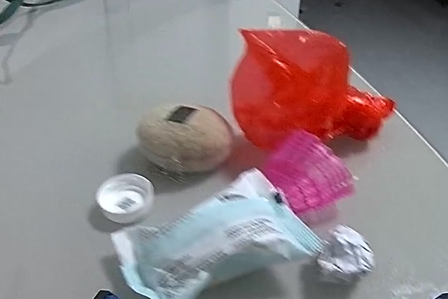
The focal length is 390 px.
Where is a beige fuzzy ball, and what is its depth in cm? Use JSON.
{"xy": [181, 138], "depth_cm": 27.4}
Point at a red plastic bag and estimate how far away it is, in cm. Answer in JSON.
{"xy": [291, 74], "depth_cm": 28.1}
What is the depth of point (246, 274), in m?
0.237
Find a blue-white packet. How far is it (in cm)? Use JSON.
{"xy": [245, 228], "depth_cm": 20.9}
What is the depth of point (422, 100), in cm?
200.8
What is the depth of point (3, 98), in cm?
38.2
